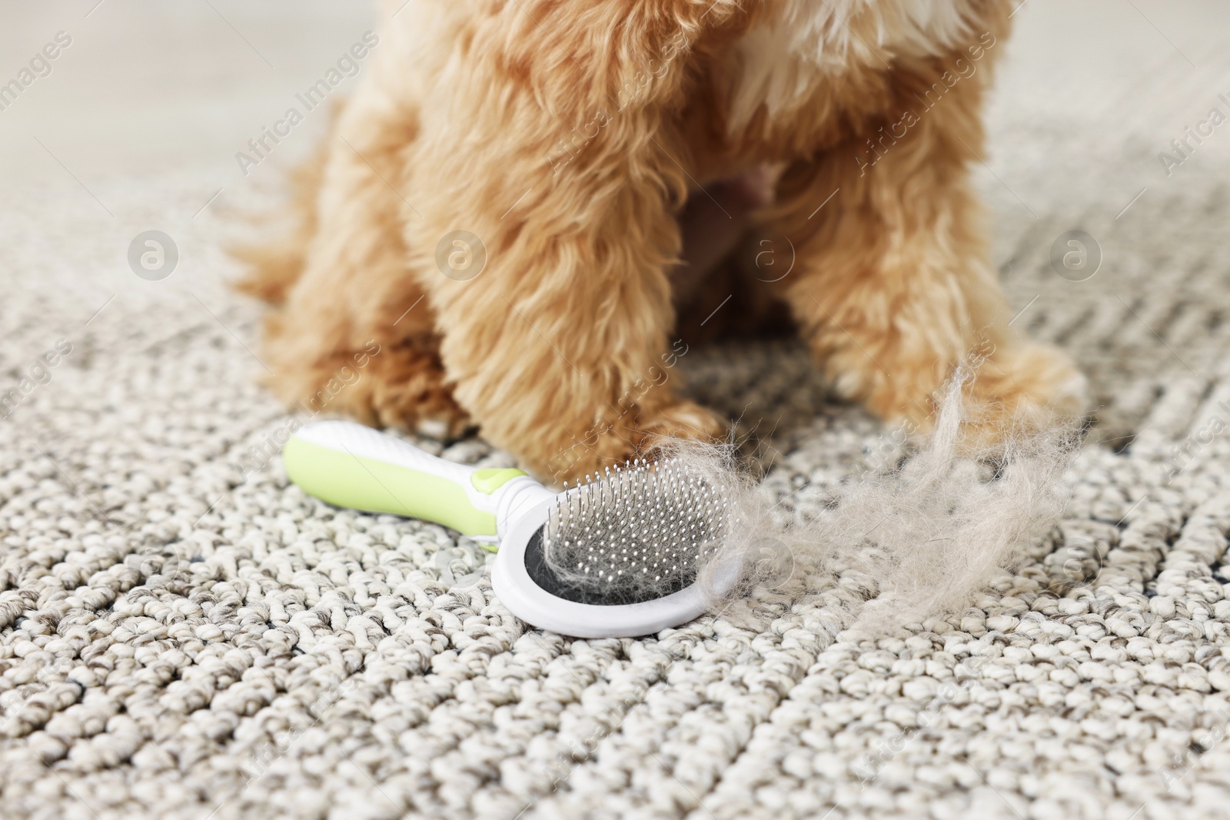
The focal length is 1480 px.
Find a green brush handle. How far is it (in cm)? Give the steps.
Location: (405, 479)
Edges: (284, 450), (553, 494)
Apparent size = √((553 − 284)² + (494 − 450)²) = 273 px
Real size ≈ 9.5 cm
Depth = focal length × real size / apparent size = 1480 × 9.5 / 273 = 51.5 cm
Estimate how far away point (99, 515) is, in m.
0.534
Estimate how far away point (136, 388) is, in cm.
63.1
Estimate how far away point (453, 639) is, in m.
0.465
